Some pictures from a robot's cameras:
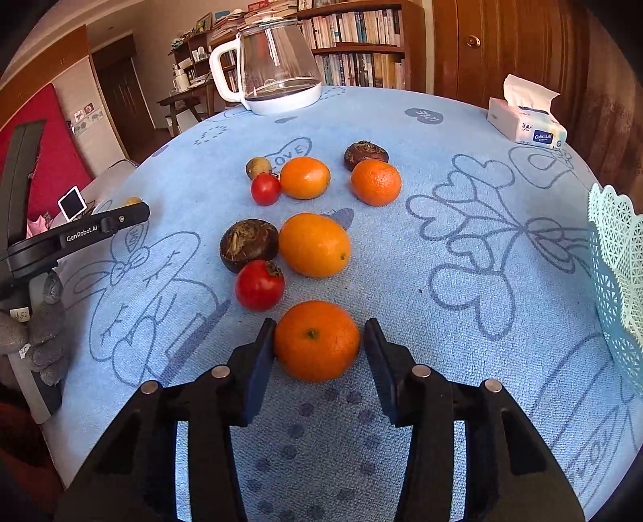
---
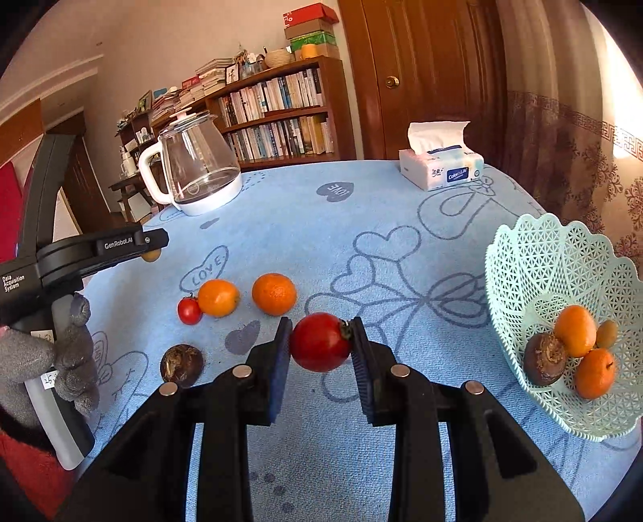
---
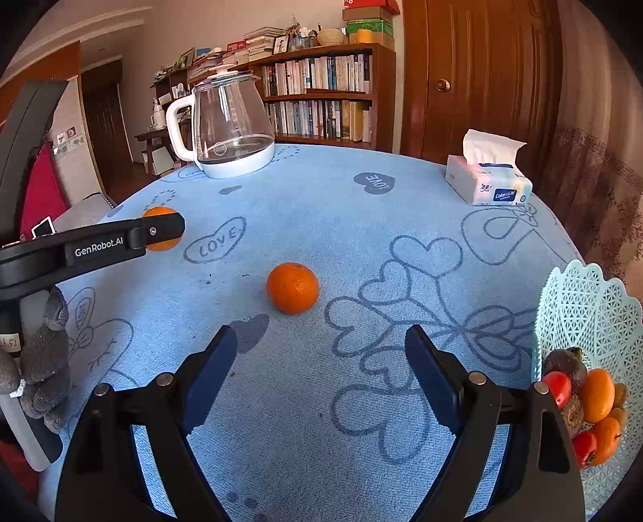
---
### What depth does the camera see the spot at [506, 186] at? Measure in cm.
It's 27.1 cm away.

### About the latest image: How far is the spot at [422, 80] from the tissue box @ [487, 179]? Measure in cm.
~105.7 cm

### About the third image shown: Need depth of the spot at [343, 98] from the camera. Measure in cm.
102.6 cm.

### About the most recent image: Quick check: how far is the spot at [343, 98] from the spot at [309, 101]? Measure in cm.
It comes to 22.9 cm.

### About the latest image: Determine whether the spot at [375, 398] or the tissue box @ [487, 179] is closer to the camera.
The spot at [375, 398], I think.

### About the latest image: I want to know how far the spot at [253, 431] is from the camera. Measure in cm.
It's about 11.8 cm away.

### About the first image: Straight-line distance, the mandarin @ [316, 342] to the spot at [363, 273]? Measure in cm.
Straight line: 6.5 cm.

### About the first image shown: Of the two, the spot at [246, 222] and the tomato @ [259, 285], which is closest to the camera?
Going with the tomato @ [259, 285].

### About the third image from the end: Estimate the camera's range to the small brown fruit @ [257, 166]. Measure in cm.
Approximately 21.8 cm.

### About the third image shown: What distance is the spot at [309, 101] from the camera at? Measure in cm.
115.8 cm from the camera.

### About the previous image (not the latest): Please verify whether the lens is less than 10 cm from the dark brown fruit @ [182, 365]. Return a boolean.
False

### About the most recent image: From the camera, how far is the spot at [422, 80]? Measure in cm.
It's 90.6 cm away.

